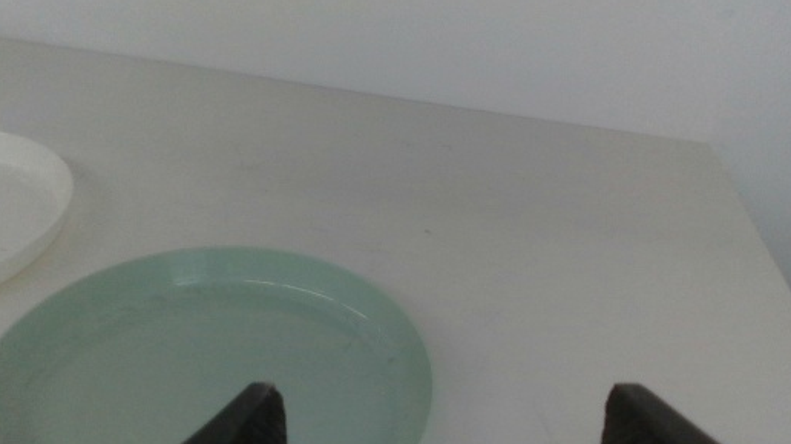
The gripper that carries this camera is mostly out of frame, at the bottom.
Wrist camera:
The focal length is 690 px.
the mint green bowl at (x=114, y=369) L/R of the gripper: left
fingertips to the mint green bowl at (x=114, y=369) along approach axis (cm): 17.6
